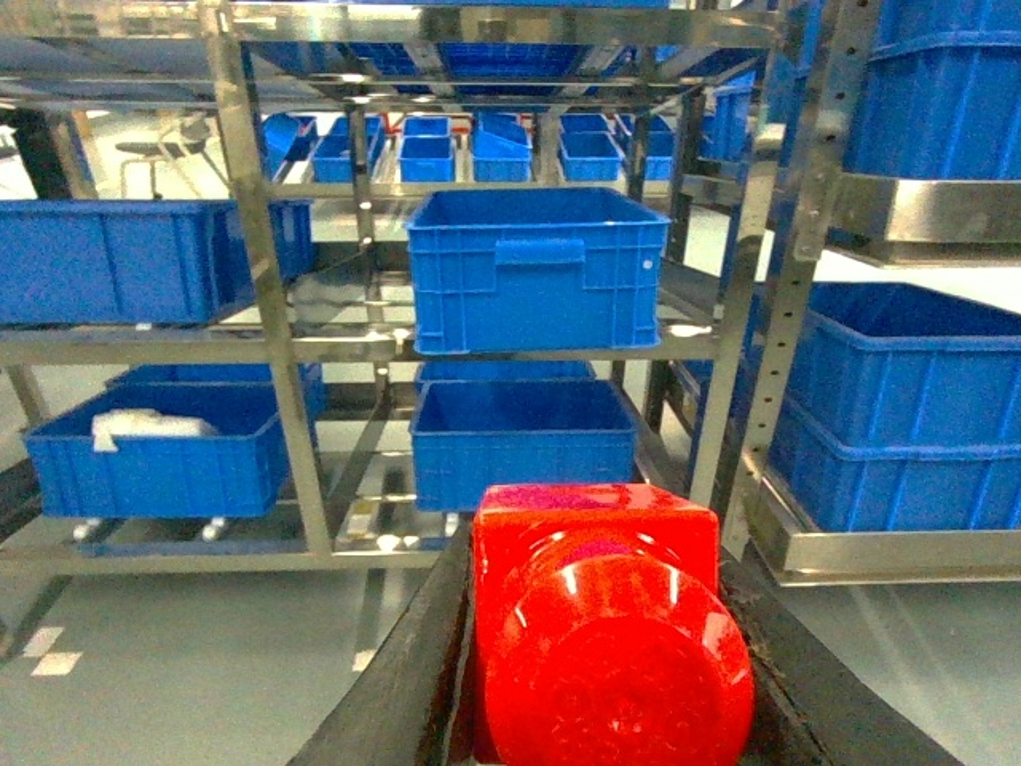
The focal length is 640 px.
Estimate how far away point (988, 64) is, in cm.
69.5
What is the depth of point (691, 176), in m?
1.352
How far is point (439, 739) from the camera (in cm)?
6.4
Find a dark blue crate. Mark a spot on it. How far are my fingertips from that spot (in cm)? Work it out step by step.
Where the fingertips would meet: pixel (575, 543), depth ≈ 10.1 cm
Dark blue crate: pixel (530, 267), depth ≈ 76.9 cm
Ahead = object depth - fingertip depth = 76.9 - 10.1 = 66.8 cm
Right of the fingertips ≈ 0.5 cm
Down from the fingertips ≈ -18.0 cm
Distance = sqrt(ahead^2 + right^2 + down^2) = sqrt(66.8^2 + 0.5^2 + (-18.0)^2) = 69.2 cm
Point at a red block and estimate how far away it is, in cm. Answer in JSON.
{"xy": [614, 663], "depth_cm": 6.3}
